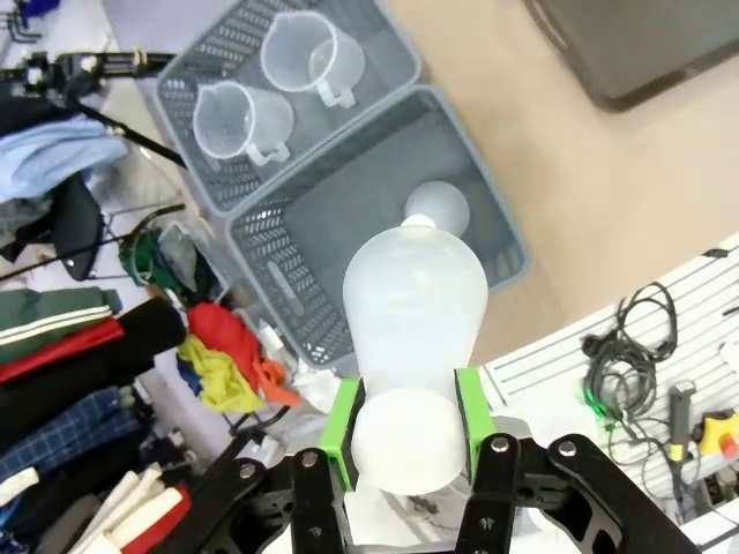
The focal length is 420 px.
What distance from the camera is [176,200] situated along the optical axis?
1.752 m

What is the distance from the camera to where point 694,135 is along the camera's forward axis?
40.4 centimetres

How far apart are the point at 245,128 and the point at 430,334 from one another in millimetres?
469

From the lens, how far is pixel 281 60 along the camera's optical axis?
1.500 ft

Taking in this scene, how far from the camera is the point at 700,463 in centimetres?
63.7

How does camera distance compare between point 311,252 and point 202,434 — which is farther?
point 202,434

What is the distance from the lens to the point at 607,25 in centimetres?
39.5

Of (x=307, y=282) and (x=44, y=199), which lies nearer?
(x=307, y=282)

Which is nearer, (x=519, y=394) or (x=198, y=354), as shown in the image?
(x=519, y=394)

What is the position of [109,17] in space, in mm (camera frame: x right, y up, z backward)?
(-1411, 1422, -1591)

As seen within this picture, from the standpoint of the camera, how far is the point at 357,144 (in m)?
0.488

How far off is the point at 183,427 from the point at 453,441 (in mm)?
2528

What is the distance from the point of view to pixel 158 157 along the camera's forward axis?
171.2 cm

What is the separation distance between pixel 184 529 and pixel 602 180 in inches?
21.48

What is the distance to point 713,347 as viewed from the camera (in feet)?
1.933

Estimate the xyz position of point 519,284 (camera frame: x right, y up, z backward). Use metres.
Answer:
(0.197, -0.001, -0.542)

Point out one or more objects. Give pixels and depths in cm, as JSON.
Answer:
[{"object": "translucent white conical flask", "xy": [412, 301], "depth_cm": 18.5}]

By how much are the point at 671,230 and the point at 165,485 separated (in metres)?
1.525
